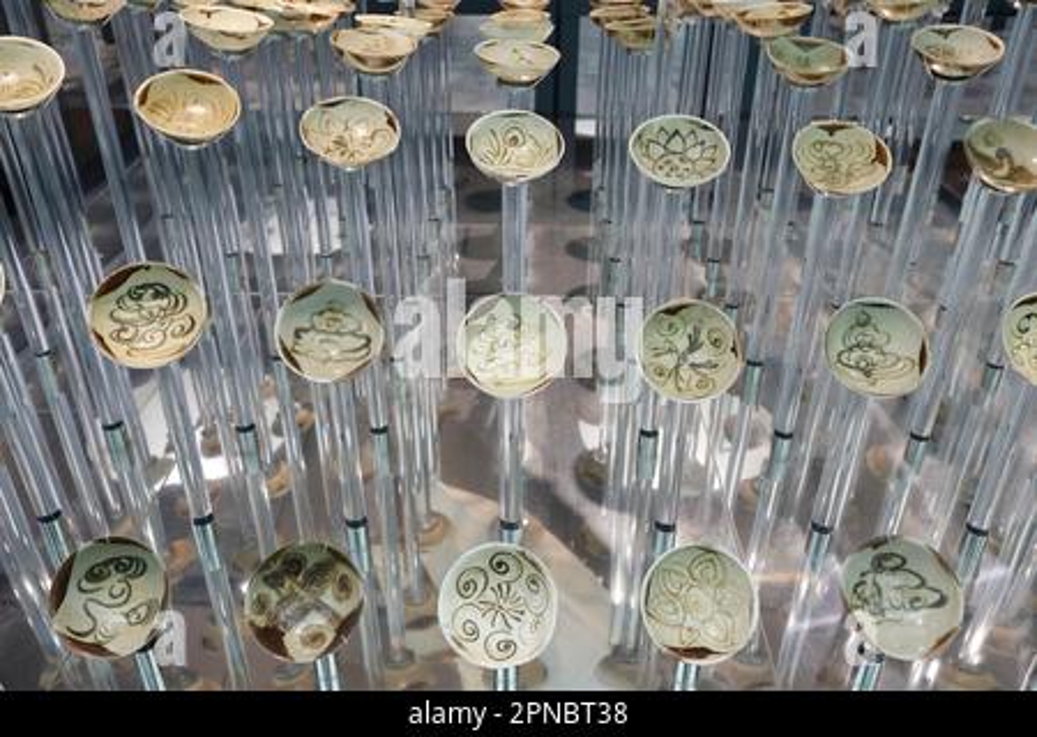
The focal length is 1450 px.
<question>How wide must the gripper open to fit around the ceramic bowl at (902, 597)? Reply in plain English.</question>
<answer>It measures about 0.15 m.</answer>
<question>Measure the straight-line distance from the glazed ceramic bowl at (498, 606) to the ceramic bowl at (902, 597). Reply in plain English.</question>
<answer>That's roughly 0.49 m.</answer>
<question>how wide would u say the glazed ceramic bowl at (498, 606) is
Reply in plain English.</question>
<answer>Around 0.14 m across.</answer>
